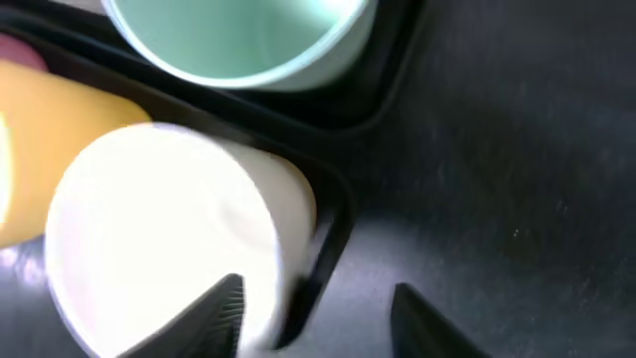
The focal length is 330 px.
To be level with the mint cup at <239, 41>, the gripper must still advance 9.0 cm.
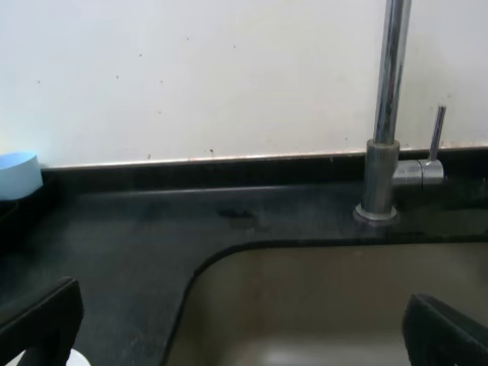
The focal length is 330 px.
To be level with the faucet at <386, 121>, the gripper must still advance 29.5 cm.
